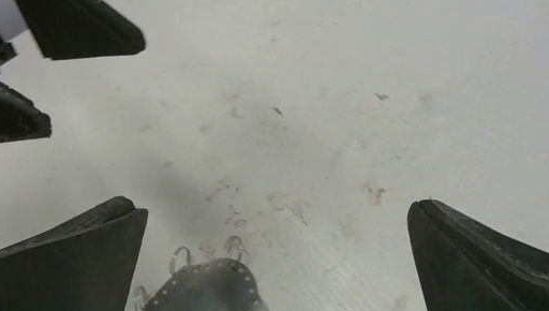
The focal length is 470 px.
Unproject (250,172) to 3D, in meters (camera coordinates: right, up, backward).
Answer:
(-0.020, -0.014, -0.393)

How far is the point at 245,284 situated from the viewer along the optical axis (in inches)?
13.22

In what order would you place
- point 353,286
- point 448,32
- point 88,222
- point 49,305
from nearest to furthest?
point 49,305
point 88,222
point 353,286
point 448,32

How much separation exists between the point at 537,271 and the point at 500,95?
1.058 ft

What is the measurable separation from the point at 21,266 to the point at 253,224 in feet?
0.912

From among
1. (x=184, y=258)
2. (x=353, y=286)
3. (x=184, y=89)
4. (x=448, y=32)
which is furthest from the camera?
(x=184, y=89)

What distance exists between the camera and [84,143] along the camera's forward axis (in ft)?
1.545

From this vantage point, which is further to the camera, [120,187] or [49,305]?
[120,187]

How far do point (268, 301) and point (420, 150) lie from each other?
16.2cm

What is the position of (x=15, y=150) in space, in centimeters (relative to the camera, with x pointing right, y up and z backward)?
(-27.4, 0.5, -49.5)

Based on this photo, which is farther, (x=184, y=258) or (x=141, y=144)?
(x=141, y=144)

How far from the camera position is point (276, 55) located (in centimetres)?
46.8

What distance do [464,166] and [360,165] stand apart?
0.253ft

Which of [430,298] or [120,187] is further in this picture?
[120,187]

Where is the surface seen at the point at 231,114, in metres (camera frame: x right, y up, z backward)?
(-0.040, 0.039, -0.439)

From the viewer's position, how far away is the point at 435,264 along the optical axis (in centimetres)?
12.6

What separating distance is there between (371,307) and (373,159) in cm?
11.6

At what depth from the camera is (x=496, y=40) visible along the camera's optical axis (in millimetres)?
402

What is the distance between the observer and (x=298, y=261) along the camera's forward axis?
0.335 meters

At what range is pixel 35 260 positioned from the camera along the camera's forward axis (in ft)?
0.302

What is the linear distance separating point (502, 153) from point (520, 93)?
0.198 feet

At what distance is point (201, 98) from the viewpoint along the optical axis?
1.514 feet

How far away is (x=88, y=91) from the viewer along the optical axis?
1.698 ft
